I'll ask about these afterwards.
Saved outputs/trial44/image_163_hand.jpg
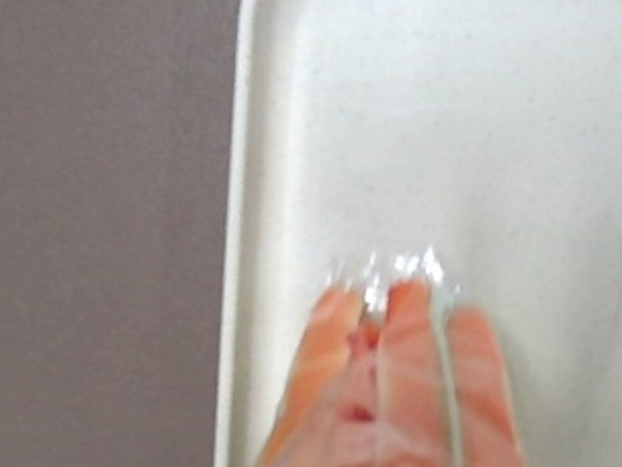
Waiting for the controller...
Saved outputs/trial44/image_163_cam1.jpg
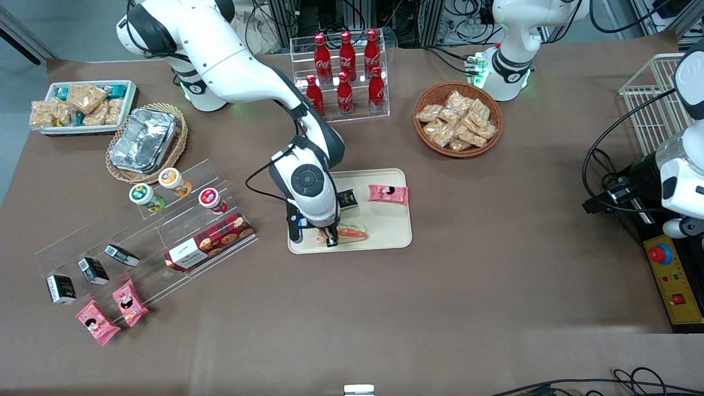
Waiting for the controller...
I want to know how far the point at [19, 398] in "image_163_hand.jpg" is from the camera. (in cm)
21.5
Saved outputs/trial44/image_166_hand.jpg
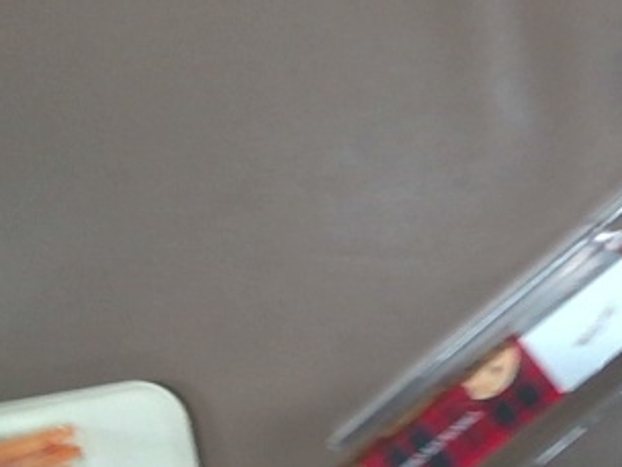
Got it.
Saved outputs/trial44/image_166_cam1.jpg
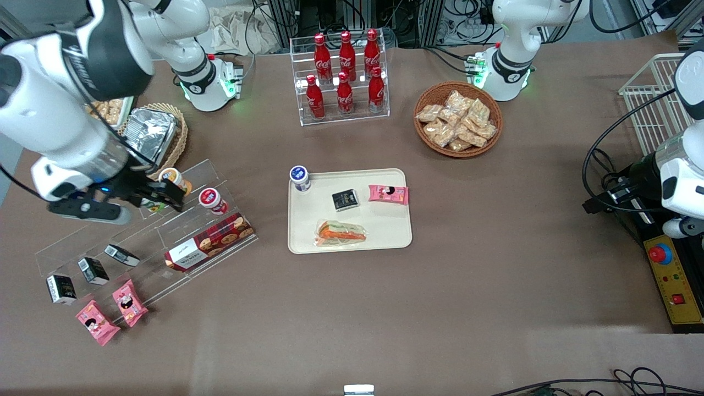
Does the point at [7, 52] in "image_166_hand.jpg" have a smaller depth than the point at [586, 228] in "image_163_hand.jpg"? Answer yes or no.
no
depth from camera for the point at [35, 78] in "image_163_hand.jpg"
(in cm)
20.7
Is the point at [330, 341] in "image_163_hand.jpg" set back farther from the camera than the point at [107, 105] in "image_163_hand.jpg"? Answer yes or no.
no
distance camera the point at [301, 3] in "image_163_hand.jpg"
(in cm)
18.8
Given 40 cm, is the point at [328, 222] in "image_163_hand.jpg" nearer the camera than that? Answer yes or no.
yes
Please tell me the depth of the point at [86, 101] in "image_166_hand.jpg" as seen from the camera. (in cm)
59.1
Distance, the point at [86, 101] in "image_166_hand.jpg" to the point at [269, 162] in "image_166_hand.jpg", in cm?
13.4
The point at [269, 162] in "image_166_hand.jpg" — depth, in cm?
56.3
